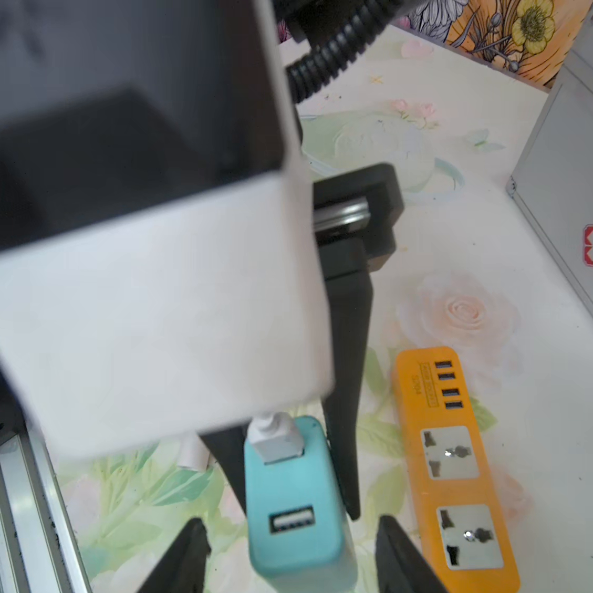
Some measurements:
To correct an aim that landed on the orange power strip when the teal charger block located at [297, 517] was the target, which way in the image should it move, right or left?
left

Suppose the teal charger block located at [297, 517] were placed in the orange power strip's spot. Would it appear smaller in the camera image than it does now?
yes

If the teal charger block located at [297, 517] were pushed sideways until it fit snugly against the orange power strip, which way would it travel in the photo, left or right?
right

Which would a tape measure from the camera show a smaller reading for, the teal charger block located at [297, 517] or the orange power strip?
the teal charger block

